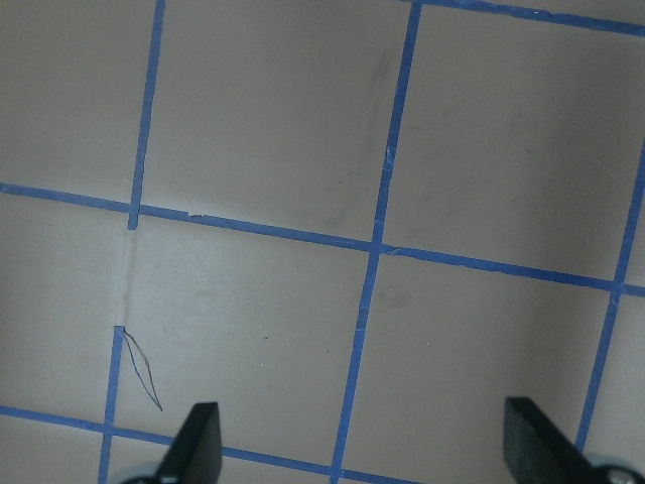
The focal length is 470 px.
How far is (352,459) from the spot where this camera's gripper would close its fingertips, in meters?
0.377

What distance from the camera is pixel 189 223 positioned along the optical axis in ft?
1.556

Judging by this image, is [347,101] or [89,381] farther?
[89,381]

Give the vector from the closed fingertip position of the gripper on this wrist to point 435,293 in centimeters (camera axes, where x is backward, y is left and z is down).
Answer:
(-31.0, -10.1, -0.7)

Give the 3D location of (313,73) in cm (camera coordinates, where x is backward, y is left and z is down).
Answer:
(-44.9, 0.9, -16.4)

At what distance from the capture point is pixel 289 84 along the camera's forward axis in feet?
1.481

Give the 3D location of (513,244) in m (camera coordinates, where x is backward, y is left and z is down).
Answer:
(-0.460, -0.187, 0.001)

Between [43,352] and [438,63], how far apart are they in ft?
1.652

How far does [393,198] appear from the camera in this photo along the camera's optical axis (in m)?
0.460

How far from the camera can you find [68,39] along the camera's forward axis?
0.459 m

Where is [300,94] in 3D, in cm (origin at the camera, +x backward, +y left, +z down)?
(-45.2, 2.2, -14.4)

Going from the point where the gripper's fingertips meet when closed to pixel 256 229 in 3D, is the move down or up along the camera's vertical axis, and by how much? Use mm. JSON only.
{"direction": "up", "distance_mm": 72}

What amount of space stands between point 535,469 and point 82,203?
1.570ft

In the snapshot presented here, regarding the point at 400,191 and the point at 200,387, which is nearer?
the point at 400,191

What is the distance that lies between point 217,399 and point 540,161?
0.406 metres

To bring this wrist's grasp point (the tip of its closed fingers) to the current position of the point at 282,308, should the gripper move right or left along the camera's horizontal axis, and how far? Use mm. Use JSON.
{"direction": "left", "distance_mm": 54}

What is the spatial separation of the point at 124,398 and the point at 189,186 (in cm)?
24.0

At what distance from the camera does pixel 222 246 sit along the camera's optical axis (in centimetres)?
47.5

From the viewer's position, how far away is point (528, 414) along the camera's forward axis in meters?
0.131

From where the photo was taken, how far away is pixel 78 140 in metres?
0.471

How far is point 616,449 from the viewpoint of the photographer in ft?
1.574

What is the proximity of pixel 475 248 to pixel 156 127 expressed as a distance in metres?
0.337

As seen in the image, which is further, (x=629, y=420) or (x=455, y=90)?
(x=629, y=420)

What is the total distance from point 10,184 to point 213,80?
239 millimetres

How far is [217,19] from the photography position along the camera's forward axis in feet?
1.467
